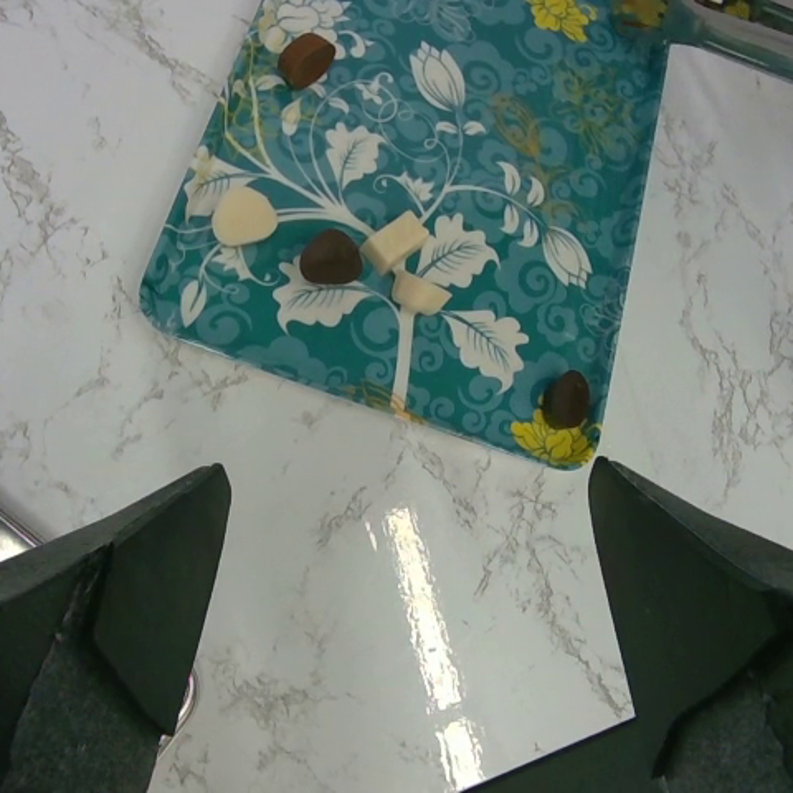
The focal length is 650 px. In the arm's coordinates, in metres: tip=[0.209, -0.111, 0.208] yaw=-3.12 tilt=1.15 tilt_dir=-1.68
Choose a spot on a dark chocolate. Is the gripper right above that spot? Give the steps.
Dark chocolate: pixel (331, 260)
Where the gripper would land: (297, 528)
Error right in the picture ~ 0.008 m
Error up in the picture ~ 0.137 m
Picture right, in the arm's axes = (cos(yaw), sin(yaw)) = (cos(-3.12), sin(-3.12)) = (-1.000, -0.022)
Picture up, in the arm's axes = (-sin(yaw), cos(yaw)) = (0.022, -1.000)
Move = error right * picture right + error up * picture up = 0.008 * (-1.000, -0.022) + 0.137 * (0.022, -1.000) = (-0.005, -0.137) m
Target = tip + move = (0.209, -0.111) + (-0.005, -0.137) = (0.204, -0.248) m
Distance to move = sqrt((-0.005)**2 + (-0.137)**2) = 0.137 m
Lined up (within 0.02 m)? 0.137 >= 0.02, so no
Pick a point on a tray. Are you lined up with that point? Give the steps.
Tray: pixel (496, 119)
Where the gripper would land: (297, 528)
Error right in the picture ~ 0.115 m
Error up in the picture ~ 0.261 m
Picture right, in the arm's axes = (cos(yaw), sin(yaw)) = (cos(-3.12), sin(-3.12)) = (-1.000, -0.022)
Picture up, in the arm's axes = (-sin(yaw), cos(yaw)) = (0.022, -1.000)
Move = error right * picture right + error up * picture up = 0.115 * (-1.000, -0.022) + 0.261 * (0.022, -1.000) = (-0.109, -0.264) m
Target = tip + move = (0.209, -0.111) + (-0.109, -0.264) = (0.100, -0.375) m
Distance to move = sqrt((-0.109)**2 + (-0.264)**2) = 0.286 m
Lined up (within 0.02 m)? 0.286 >= 0.02, so no
